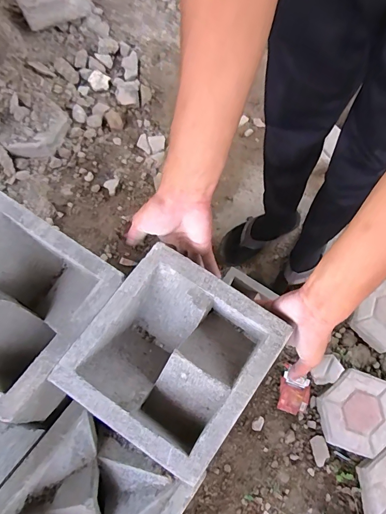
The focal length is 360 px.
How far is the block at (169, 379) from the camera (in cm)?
43.6
